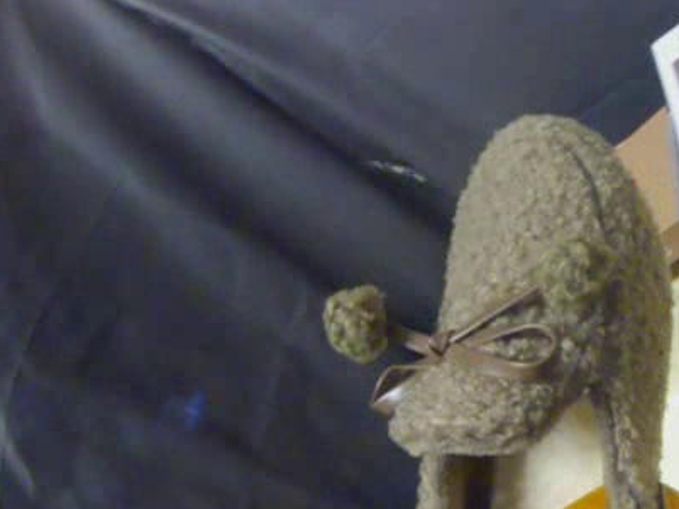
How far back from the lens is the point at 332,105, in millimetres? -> The depth of the point at 332,105 is 1058 millimetres.
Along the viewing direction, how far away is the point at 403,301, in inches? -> Along the camera's viewing axis, the point at 403,301 is 42 inches out.
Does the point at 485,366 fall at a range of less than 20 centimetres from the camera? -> Yes
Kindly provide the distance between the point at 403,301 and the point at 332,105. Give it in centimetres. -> Straight-line distance, the point at 403,301 to the point at 332,105: 45 centimetres.
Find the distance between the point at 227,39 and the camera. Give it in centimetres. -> The point at 227,39 lies at roughly 105 centimetres from the camera.
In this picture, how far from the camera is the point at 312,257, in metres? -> The point at 312,257 has a depth from the camera of 1.06 metres.
